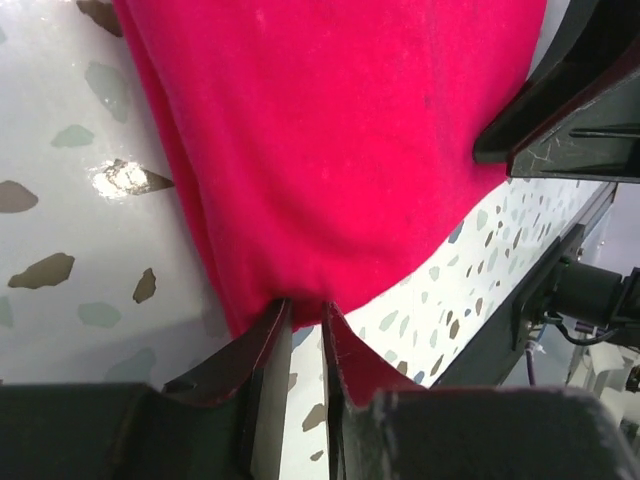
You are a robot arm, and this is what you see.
Looking at this photo, what's the depth of the spot at pixel (53, 233)?
A) 17 cm
B) 9 cm
C) 58 cm
D) 31 cm
Answer: B)
how far away is the spot at pixel (351, 222) from the spot at pixel (53, 233)
A) 5 cm
B) 2 cm
C) 10 cm
D) 1 cm
Answer: C)
Find the distance between the spot at pixel (595, 113) and the camera.
A) 19 cm
B) 9 cm
Answer: A)
the camera and the spot at pixel (416, 205) less than 30 cm apart?
A) No
B) Yes
Answer: B)
